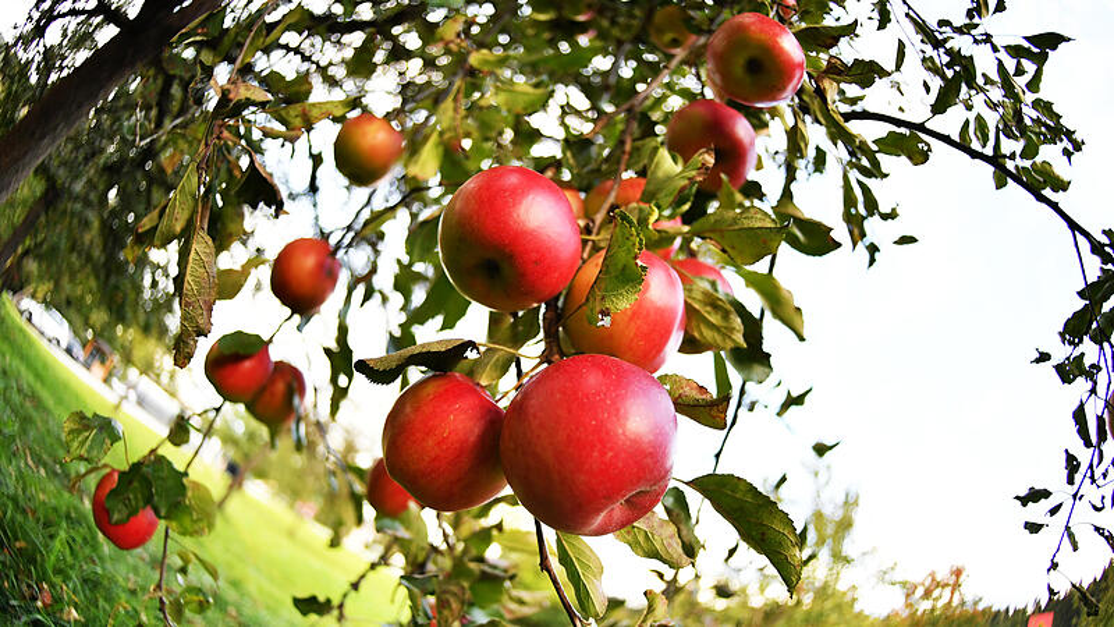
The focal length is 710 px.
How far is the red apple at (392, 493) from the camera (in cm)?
63.3
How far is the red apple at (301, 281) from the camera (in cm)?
55.1
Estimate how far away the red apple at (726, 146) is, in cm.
48.4
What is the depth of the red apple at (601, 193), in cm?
43.7
